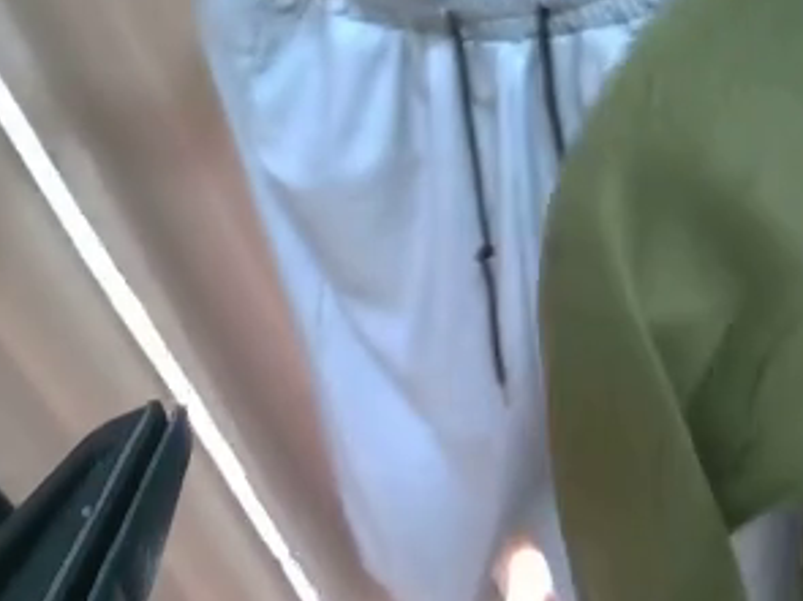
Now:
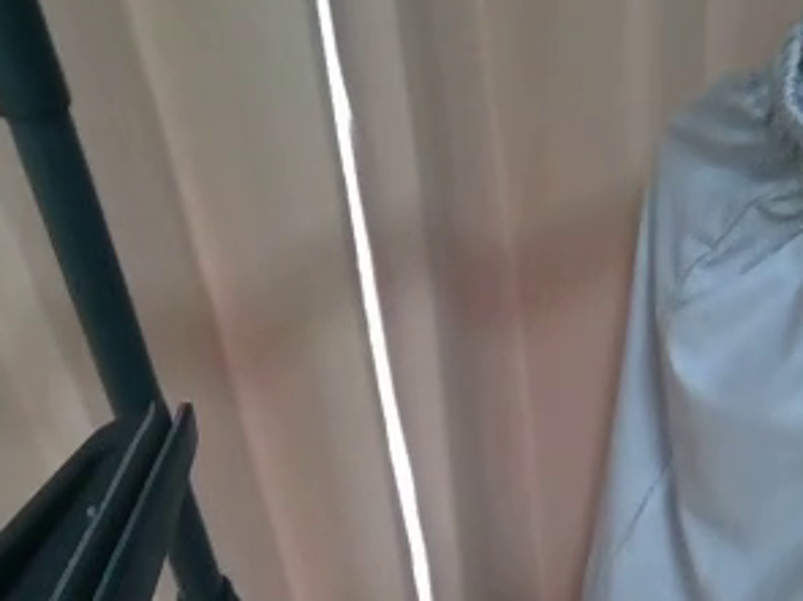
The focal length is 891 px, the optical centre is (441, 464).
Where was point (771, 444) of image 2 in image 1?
[354, 201]
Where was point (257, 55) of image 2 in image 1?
out of view
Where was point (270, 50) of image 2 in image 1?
out of view
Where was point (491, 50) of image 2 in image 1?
out of view
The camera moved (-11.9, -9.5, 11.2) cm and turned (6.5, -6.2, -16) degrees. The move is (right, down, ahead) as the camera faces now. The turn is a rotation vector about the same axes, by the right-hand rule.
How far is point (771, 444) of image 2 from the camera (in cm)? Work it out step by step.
Match in image 1: (354, 201)
Lens distortion: small
Without the rotation = (354, 201) rotated by (-6.5, 6.2, 16) degrees = (510, 307)
Shift in x = 510 - 771 = -261 px
Pixels from centre = 510 - 441 = 69 px
Depth = (focal length × move right - pixels from centre × move ahead) / shift = (891 × (-11.9) - 69 × 11.2) / (-261) = (-10602.9 - 772.8) / (-261) = -11375.7 / (-261) = 43.6 cm
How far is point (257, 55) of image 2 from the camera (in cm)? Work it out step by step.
Match in image 1: out of view, so can't triangulate
Estimated depth ≈ 45.6 cm
